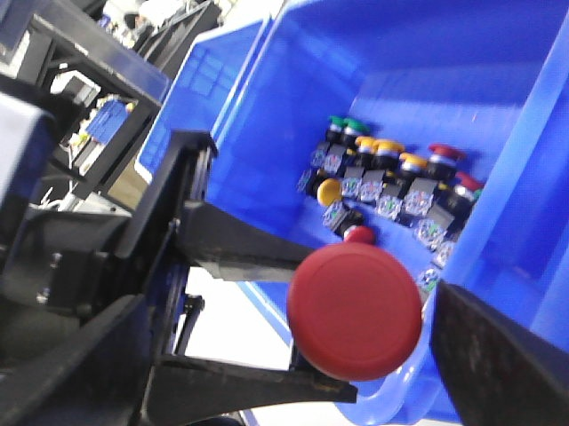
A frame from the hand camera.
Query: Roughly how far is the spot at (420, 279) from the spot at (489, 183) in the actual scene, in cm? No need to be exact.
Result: 18cm
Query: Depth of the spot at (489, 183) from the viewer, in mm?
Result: 210mm
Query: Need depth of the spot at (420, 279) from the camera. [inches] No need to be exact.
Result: 15in
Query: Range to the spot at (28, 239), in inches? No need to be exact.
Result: 6in
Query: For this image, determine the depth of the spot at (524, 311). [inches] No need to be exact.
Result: 9in
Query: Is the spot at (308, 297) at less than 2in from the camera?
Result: no
